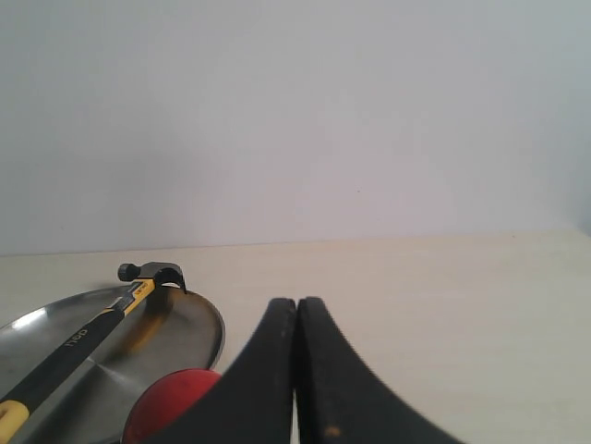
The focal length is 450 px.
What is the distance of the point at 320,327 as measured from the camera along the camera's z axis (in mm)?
98

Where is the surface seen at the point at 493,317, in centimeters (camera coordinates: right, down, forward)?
(21.7, 12.3, 49.9)

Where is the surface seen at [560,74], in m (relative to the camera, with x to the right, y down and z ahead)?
(0.343, -0.168, 0.593)

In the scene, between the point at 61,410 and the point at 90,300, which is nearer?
the point at 61,410

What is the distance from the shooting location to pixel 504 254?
63.7 cm

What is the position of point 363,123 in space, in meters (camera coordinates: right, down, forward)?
(0.095, -0.111, 0.624)

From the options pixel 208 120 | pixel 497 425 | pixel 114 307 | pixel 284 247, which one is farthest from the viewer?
pixel 284 247

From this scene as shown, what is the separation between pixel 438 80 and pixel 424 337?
12.96 inches

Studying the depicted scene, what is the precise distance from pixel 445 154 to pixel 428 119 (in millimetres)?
58

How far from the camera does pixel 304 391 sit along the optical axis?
96 millimetres

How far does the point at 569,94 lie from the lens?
60.4 cm

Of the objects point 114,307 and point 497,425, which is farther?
point 114,307

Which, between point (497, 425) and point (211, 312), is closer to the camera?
point (497, 425)

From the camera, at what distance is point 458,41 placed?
578mm

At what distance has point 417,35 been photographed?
57.6 centimetres

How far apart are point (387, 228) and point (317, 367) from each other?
0.625m

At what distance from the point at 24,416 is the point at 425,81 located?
1.827 feet

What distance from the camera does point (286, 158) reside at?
25.50 inches

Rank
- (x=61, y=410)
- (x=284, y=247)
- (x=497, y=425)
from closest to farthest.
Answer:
(x=497, y=425) → (x=61, y=410) → (x=284, y=247)

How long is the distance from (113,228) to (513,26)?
621 mm

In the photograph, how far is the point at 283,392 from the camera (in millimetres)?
75

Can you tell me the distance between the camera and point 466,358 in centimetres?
44.1

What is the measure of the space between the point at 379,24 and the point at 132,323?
0.465 m
